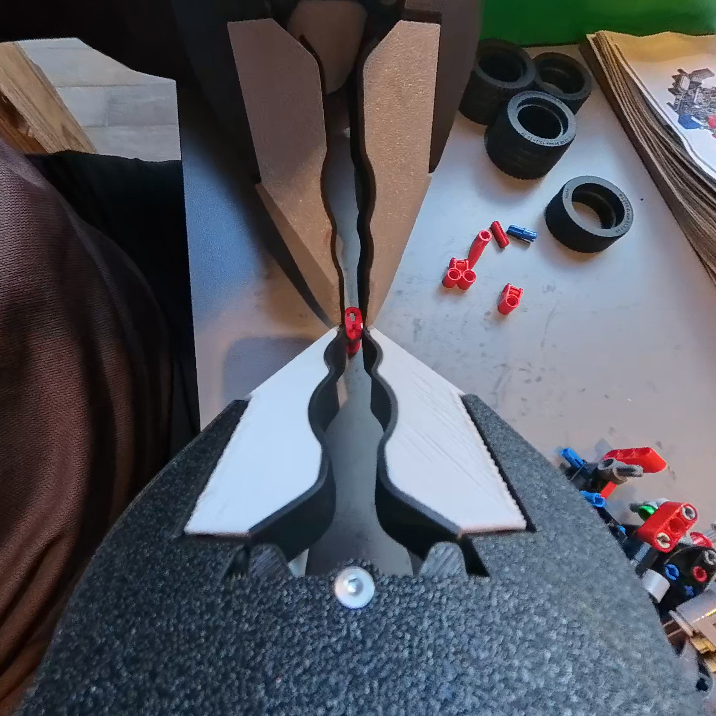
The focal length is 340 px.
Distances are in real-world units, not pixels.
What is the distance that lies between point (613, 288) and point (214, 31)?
21.3cm

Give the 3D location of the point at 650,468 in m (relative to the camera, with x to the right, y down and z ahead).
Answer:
(0.121, 0.046, 0.140)

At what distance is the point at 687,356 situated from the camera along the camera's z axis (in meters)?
0.185

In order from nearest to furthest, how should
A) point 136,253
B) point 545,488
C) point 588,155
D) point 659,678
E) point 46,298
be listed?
point 659,678 → point 545,488 → point 46,298 → point 588,155 → point 136,253

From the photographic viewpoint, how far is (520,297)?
0.609 ft

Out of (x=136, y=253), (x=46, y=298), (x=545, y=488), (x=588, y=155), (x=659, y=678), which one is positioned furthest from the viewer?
(x=136, y=253)

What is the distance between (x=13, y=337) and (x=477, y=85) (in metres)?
0.266

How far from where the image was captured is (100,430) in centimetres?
16.7

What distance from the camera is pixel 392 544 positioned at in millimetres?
140

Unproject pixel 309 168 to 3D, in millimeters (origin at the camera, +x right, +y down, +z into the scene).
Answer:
(-16, -64, 118)

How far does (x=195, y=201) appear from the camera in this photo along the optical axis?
0.591 ft

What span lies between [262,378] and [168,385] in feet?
0.399

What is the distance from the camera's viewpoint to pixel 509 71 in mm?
220

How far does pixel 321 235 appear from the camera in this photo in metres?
0.127

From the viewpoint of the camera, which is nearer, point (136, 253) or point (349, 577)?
point (349, 577)

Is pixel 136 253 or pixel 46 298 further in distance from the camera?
pixel 136 253

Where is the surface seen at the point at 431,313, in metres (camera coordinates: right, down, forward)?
(0.038, -0.022, 0.176)

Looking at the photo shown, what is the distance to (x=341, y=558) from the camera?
136 mm

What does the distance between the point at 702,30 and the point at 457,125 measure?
0.233 meters

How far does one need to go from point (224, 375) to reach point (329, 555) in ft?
0.290

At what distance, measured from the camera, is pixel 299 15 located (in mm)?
115

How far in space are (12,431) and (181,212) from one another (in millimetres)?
242

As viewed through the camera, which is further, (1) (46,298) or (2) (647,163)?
(2) (647,163)
